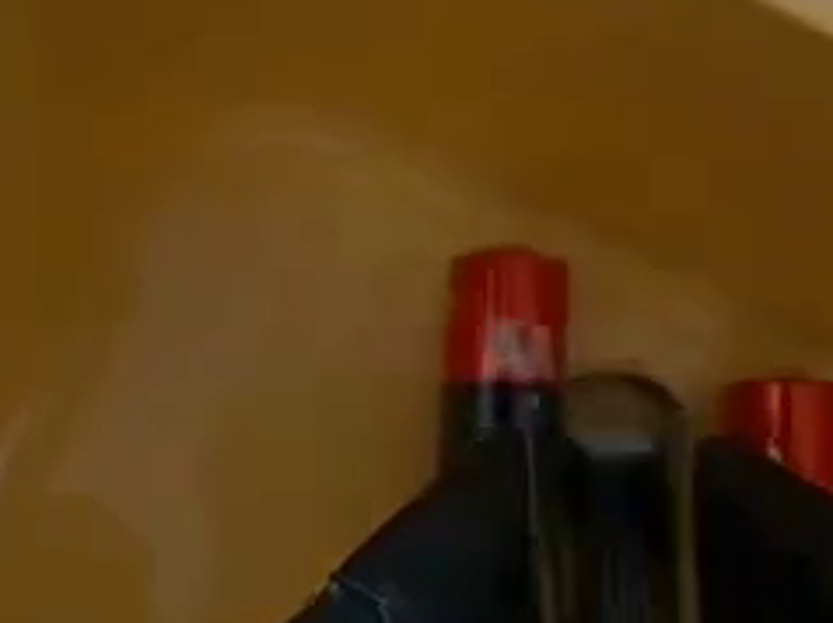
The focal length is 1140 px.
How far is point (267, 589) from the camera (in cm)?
12.9
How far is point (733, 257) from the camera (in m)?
0.130
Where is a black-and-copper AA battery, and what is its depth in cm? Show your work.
Position in the image: (509, 281)
Endpoints: (444, 352), (563, 360)
Apparent size = √((563 − 444)² + (360 − 352)²) = 119 px
Actual size ≈ 1.3 cm
Depth = focal length × actual size ÷ apparent size = 1140 × 1.3 ÷ 119 = 12.5 cm
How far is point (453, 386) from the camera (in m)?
0.123
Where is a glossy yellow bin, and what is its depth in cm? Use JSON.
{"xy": [292, 54], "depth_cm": 12.3}
